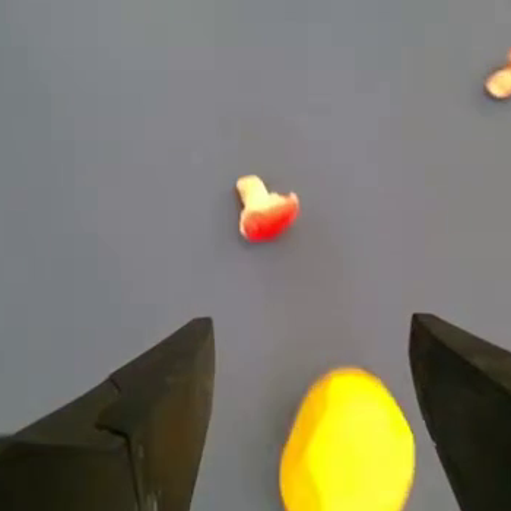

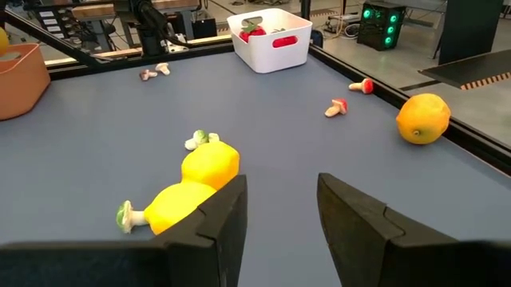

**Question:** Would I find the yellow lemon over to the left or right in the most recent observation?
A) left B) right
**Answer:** B

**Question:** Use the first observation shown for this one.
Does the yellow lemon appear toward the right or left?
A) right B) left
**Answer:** A

